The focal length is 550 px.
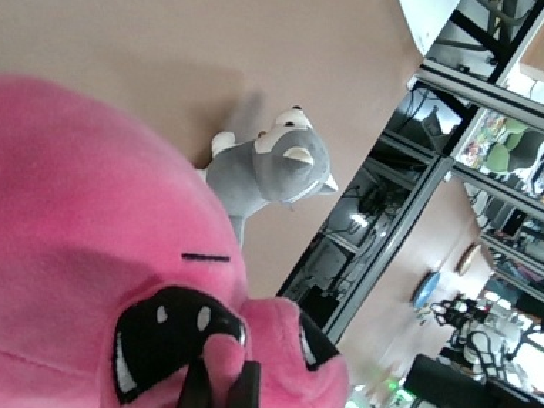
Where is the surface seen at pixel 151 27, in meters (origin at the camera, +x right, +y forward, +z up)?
(-0.134, 0.610, 0.196)

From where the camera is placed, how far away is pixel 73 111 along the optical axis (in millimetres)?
195

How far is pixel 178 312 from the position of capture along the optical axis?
165 mm

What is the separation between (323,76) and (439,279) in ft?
5.441

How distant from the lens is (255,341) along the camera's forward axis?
185 millimetres

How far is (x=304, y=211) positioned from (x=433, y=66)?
17.08 inches

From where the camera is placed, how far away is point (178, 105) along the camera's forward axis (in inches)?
27.73

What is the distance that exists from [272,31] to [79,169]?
2.099 feet

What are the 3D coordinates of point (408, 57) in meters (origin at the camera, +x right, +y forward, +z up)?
(0.281, 1.151, 0.304)

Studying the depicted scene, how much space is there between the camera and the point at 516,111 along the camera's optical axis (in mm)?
1097

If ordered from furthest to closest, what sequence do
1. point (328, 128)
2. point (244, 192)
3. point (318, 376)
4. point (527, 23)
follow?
point (527, 23), point (328, 128), point (244, 192), point (318, 376)

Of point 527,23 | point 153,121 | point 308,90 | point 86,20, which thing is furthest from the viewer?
point 527,23

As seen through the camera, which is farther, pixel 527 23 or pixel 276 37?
pixel 527 23

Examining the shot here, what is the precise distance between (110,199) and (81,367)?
55 mm

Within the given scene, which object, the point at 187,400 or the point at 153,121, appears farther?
the point at 153,121

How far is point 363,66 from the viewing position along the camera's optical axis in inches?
40.43

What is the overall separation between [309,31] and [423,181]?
1037 mm

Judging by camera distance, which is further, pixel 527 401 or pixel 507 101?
pixel 507 101

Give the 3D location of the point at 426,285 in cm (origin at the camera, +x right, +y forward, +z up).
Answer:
(62.6, 225.7, -33.0)

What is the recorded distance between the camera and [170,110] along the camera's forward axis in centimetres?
69.7

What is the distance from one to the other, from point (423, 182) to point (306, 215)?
0.768 meters

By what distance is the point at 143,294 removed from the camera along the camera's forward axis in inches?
7.00

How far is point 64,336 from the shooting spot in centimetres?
17.2
